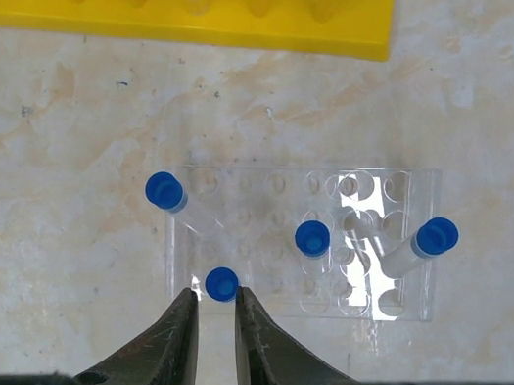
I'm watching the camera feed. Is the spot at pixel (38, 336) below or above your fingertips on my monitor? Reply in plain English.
The spot at pixel (38, 336) appears below the fingertips in the frame.
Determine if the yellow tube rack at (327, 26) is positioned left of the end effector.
No.
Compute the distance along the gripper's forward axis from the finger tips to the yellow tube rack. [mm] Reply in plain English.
Along the tool axis, the yellow tube rack sits beyond the tool tip by 141 mm.
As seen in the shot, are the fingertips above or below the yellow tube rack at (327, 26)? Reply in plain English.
The fingertips appear below the yellow tube rack at (327, 26) in the shot.
